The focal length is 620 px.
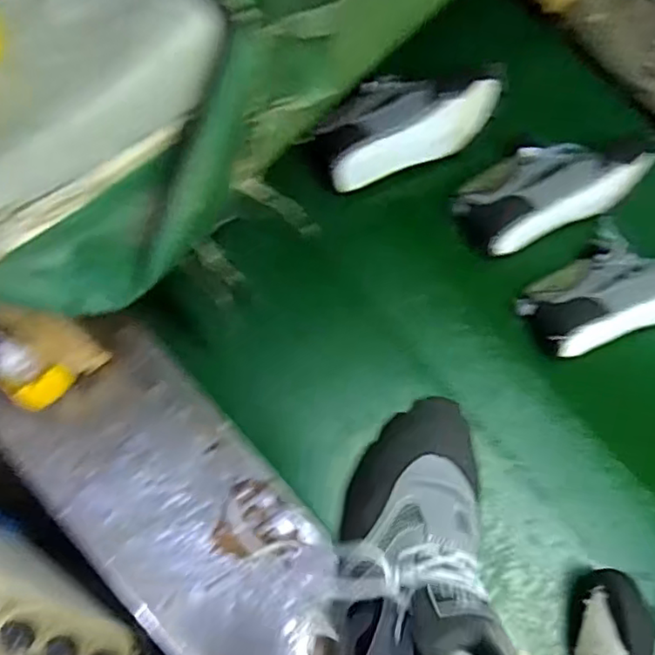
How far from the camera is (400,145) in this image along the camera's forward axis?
91.3 centimetres

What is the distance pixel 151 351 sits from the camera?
795 mm

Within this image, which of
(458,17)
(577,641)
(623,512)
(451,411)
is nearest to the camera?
(451,411)

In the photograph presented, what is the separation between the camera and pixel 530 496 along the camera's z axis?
0.801 metres

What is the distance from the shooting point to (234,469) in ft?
2.463

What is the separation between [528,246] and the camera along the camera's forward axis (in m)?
0.908

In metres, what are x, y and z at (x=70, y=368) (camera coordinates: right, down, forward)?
(-0.311, 0.057, 0.763)

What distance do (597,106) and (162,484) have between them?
2.772ft

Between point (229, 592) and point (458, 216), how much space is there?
59.2cm

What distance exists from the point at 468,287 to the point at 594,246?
0.178 m

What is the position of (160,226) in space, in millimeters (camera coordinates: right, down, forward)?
(-145, -81, 571)

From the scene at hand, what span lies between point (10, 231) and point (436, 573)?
43.4 centimetres

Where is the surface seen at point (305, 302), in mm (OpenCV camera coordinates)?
(-28, -25, 834)

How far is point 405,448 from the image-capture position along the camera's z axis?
45.3 cm

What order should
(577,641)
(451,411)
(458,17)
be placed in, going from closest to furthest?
(451,411)
(577,641)
(458,17)

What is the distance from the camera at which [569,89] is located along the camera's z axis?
3.318 feet

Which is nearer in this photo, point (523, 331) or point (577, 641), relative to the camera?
point (577, 641)

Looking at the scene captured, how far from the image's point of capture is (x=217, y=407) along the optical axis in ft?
2.539

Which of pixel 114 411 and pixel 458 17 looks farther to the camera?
pixel 458 17

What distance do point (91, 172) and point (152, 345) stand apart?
290 millimetres

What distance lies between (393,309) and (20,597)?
600mm

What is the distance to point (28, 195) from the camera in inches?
20.55

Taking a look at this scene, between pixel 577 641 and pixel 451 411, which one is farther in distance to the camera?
pixel 577 641
